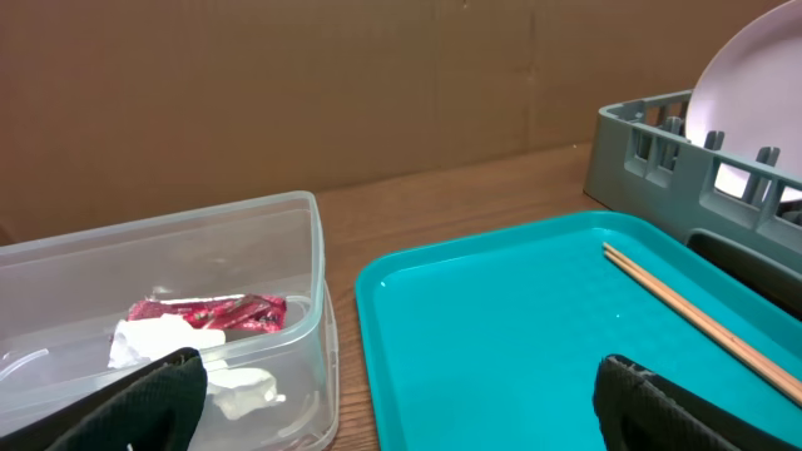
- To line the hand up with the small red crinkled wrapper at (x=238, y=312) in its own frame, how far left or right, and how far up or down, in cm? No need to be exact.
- 13 cm to the left, 13 cm down
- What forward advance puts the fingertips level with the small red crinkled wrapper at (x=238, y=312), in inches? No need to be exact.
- 8 in
